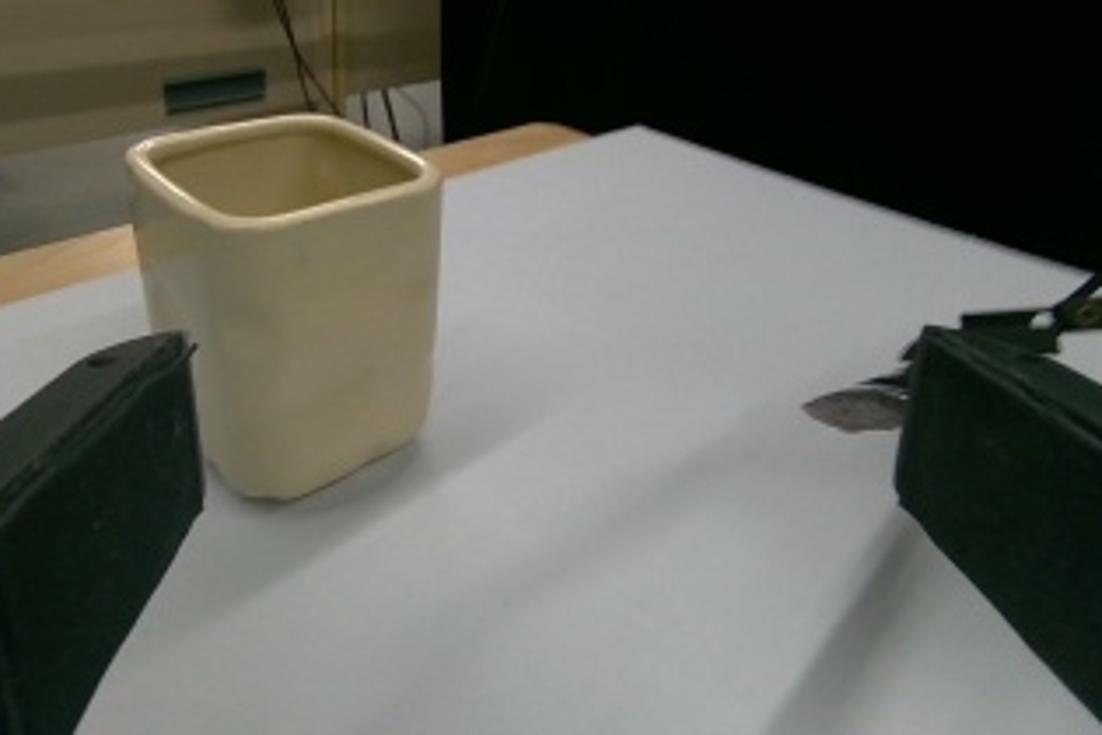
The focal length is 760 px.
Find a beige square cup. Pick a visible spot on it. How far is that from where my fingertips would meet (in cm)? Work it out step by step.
Where the fingertips would meet: at (538, 358), depth ~ 11.2 cm
Beige square cup: at (313, 327), depth ~ 22.2 cm
Ahead = object depth - fingertip depth = 22.2 - 11.2 = 11.0 cm
Right of the fingertips ~ -5.5 cm
Down from the fingertips ~ -0.3 cm
Straight-line distance = sqrt(ahead**2 + right**2 + down**2) = sqrt(11.0**2 + (-5.5)**2 + (-0.3)**2) = 12.3 cm
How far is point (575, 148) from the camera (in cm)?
60.6
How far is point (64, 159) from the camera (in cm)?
206.7
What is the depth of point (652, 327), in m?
0.38
